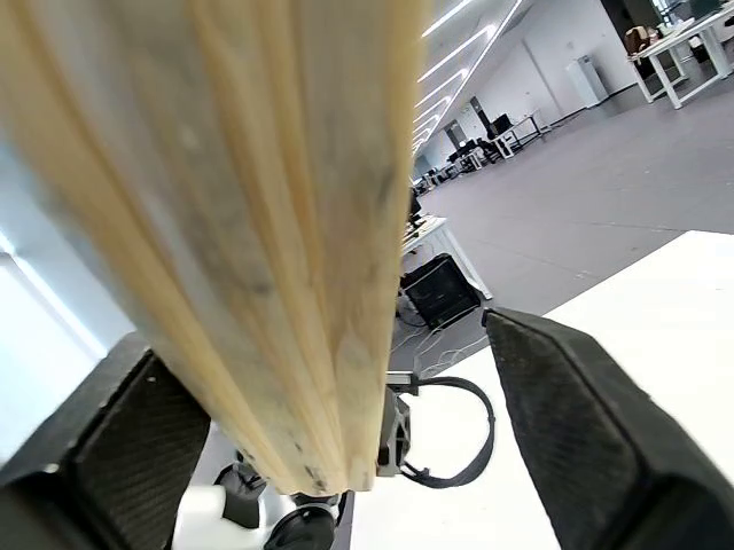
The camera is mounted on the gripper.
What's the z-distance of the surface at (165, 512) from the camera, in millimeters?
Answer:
71mm
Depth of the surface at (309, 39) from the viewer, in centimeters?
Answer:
6.0cm
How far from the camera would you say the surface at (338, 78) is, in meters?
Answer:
0.063m
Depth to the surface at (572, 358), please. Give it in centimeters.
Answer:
6.6cm
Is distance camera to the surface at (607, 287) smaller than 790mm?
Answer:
yes
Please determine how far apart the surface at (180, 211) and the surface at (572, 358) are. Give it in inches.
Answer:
3.1in
